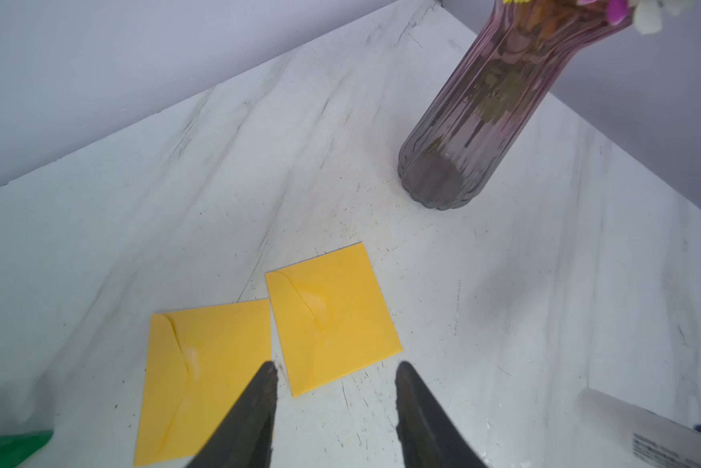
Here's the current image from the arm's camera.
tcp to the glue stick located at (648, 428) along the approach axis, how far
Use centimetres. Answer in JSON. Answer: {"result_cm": 1.9}
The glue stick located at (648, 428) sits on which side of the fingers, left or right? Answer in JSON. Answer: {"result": "right"}
